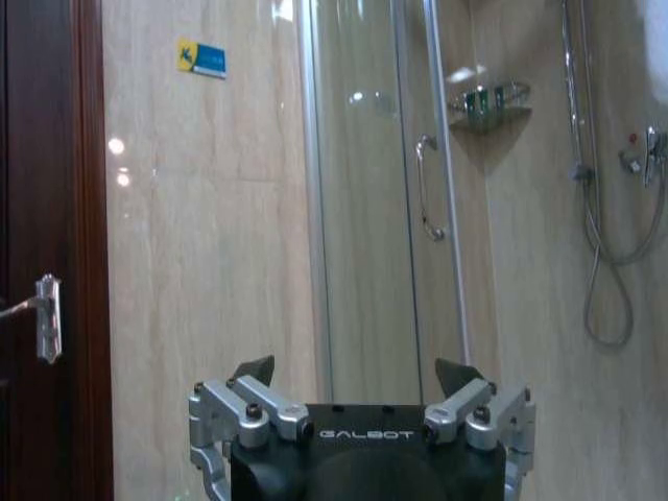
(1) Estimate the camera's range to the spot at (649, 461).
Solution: That's 40.7 inches.
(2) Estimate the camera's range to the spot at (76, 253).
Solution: That's 28.7 inches.
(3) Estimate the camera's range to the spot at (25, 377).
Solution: That's 29.4 inches.
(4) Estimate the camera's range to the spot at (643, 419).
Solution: That's 41.2 inches.
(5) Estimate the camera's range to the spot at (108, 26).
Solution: That's 31.8 inches.
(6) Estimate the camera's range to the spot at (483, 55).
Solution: That's 59.5 inches.
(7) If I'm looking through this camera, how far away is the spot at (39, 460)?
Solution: Approximately 29.4 inches.
